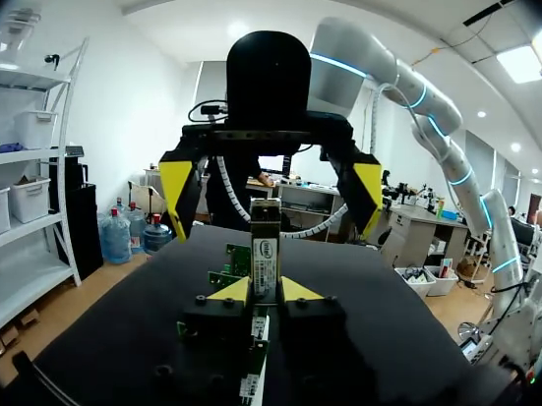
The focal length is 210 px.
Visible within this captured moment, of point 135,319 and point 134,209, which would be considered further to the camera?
point 134,209

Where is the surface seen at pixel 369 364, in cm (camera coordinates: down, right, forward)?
(24.7, 15.3, 21.8)

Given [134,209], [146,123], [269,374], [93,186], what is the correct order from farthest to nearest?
[146,123]
[134,209]
[93,186]
[269,374]

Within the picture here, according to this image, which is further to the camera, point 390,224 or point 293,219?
point 293,219

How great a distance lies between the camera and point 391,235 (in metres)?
1.84

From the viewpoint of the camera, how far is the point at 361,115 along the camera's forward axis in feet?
9.19

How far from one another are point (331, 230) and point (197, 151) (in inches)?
120.90

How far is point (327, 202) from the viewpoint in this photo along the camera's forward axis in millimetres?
2866

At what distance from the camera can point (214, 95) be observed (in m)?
2.85

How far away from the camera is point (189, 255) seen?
1.652 ft

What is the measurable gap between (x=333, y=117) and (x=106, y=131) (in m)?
2.36

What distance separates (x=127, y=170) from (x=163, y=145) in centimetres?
87.0

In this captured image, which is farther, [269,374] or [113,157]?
[113,157]

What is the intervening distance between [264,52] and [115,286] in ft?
1.46

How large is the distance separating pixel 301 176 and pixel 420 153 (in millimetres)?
2040

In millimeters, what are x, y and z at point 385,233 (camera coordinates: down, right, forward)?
(241, 899, 1443)

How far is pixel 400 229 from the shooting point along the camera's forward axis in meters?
1.72

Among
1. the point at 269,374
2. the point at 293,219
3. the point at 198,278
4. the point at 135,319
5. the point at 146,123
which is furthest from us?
the point at 293,219

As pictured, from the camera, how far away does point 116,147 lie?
1786 mm

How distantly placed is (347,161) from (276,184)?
8.225 feet

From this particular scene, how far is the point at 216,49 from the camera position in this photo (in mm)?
2274

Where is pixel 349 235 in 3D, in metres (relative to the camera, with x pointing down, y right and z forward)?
(0.453, 1.100, 2.724)

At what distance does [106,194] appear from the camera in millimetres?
1744
